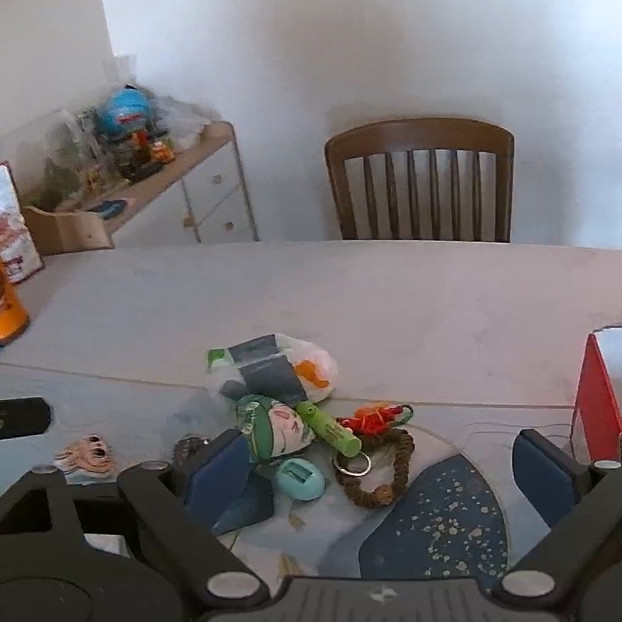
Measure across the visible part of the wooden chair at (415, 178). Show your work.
Physical span: about 44.7 cm
Edge pixels: (328, 177), (513, 180)
Apparent span = sqrt((513 - 328)^2 + (180 - 177)^2) = 185 px
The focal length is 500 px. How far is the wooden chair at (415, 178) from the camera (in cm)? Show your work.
Distance from the camera = focal length * physical span / apparent span = 500 * 44.7 / 185 = 120.8 cm
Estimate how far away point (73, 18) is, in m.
0.985
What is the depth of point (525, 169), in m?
1.256
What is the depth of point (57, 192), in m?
0.931
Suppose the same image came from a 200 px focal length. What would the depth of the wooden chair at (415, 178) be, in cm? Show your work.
Distance from the camera = focal length * physical span / apparent span = 200 * 44.7 / 185 = 48.3 cm
